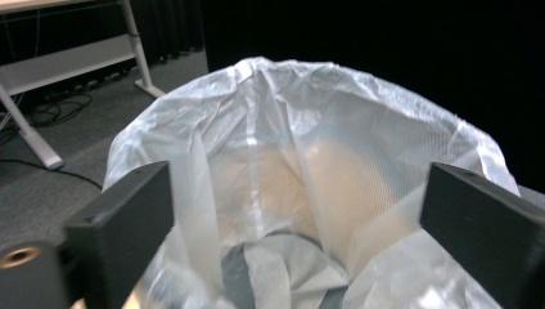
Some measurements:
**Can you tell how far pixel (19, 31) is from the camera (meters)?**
Around 1.481 m

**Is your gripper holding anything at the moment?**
No, the jaws are wide apart and nothing is gripped between them.

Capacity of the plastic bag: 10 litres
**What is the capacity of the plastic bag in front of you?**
The plastic bag has a capacity of 10 litres.

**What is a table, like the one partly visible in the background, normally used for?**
It gives people a flat surface to work at or put things on.

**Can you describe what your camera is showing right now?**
A translucent plastic bag lines an open bin in front of two dark gripper jaws, with some grey and whitish material inside, and a white-legged table and dark cables on a grey carpet behind it.

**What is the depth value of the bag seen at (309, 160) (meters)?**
Around 0.304 m

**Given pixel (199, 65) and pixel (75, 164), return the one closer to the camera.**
Pixel (75, 164)

